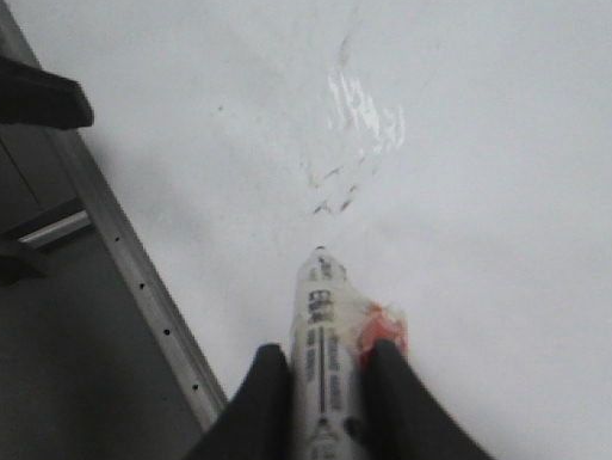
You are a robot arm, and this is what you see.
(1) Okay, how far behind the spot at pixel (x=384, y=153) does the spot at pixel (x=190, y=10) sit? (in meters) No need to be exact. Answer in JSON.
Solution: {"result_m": 0.07}
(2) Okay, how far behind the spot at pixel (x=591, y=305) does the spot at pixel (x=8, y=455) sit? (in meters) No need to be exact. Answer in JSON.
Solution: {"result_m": 0.97}
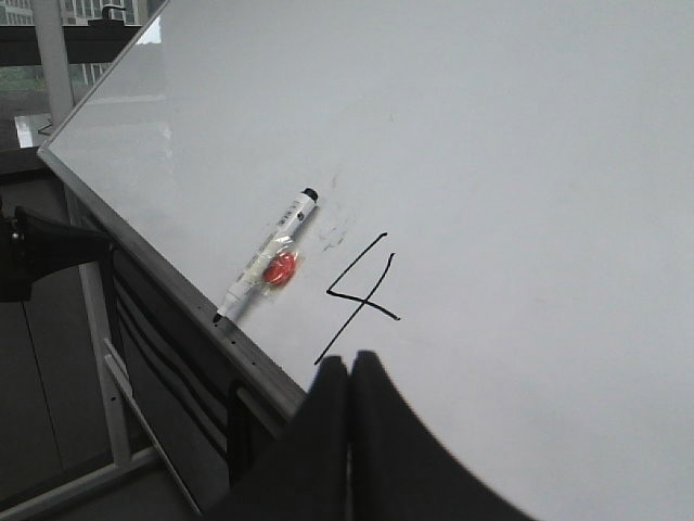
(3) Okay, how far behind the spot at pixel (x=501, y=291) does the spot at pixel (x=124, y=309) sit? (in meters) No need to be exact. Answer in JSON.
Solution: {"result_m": 0.33}
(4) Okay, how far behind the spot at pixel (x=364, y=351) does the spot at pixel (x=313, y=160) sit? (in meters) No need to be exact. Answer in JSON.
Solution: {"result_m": 0.14}
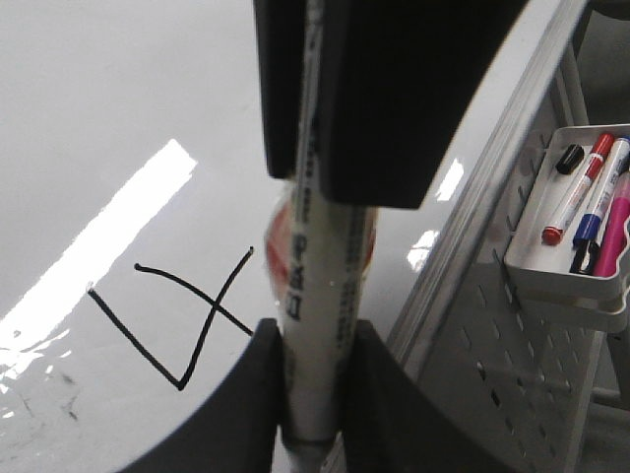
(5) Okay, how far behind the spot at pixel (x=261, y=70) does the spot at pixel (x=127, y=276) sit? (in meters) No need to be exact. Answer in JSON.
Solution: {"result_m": 0.12}
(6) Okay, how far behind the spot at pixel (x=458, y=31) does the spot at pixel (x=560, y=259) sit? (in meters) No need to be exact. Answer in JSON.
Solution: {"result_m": 0.33}
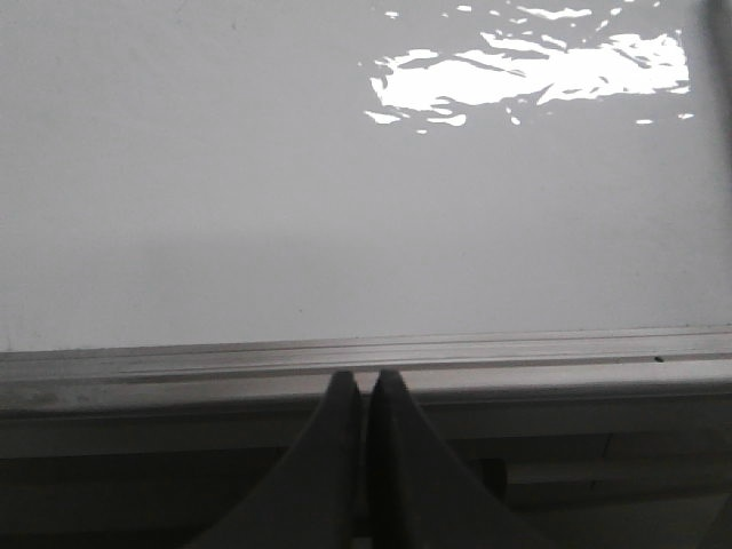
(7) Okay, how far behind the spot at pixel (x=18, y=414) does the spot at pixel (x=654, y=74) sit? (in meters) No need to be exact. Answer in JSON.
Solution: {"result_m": 0.03}
